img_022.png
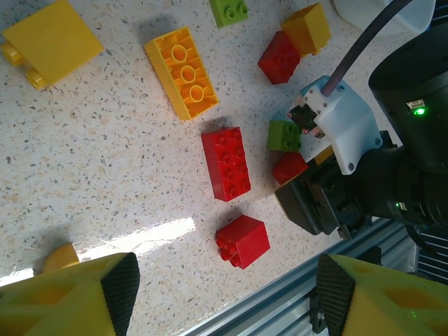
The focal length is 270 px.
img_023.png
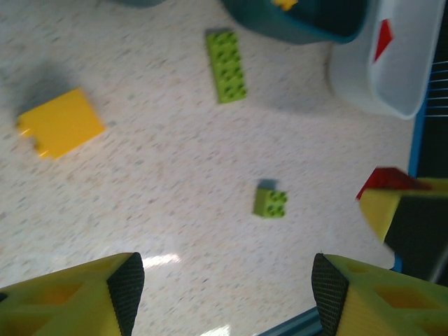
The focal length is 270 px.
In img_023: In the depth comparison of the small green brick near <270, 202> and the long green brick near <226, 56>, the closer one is the long green brick.
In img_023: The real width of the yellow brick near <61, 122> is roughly 3.9 cm.
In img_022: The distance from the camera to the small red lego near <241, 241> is 25.2 cm.
